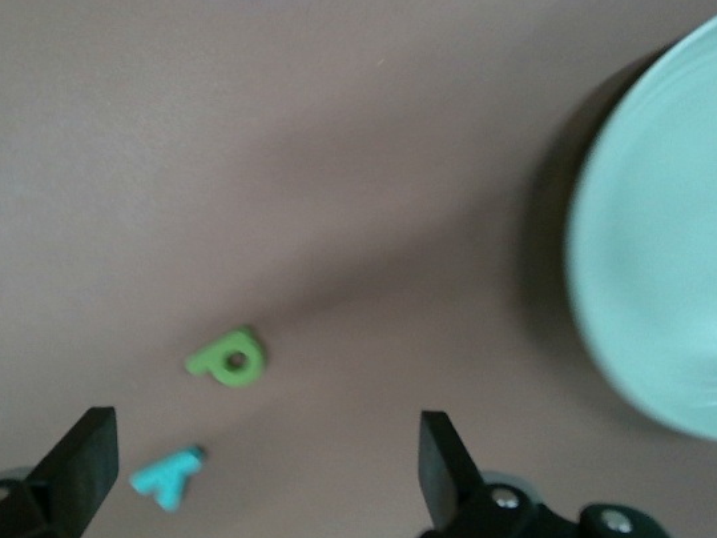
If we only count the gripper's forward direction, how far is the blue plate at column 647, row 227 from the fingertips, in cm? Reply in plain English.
Around 7.2 centimeters to go.
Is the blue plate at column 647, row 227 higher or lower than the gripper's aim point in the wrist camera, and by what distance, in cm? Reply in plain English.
Roughly 5.5 centimeters up.
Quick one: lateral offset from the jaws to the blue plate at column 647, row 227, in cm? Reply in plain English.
That's 16.6 centimeters to the right.
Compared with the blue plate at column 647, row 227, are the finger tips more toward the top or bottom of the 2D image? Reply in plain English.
The finger tips are closer to the bottom edge than the blue plate at column 647, row 227.
